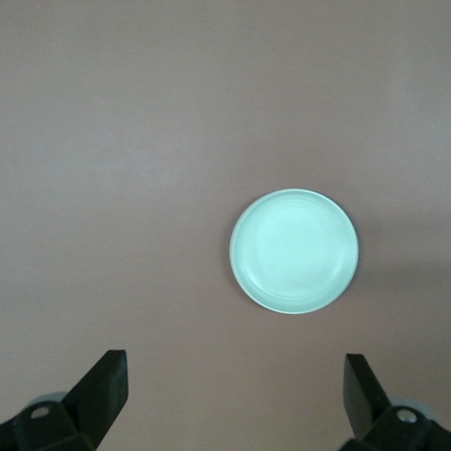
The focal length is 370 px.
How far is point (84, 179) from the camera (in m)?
0.593
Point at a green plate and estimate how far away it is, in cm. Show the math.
Pixel: (294, 250)
Edges: (249, 206), (338, 296)
Size in the image = sqrt((338 - 249)^2 + (296 - 206)^2) = 127 px
True size: about 20.1 cm
Distance from the camera = focal length * true size / size in the image = 370 * 20.1 / 127 = 58.6 cm
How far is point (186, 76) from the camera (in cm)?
57.4
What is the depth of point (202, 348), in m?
0.628
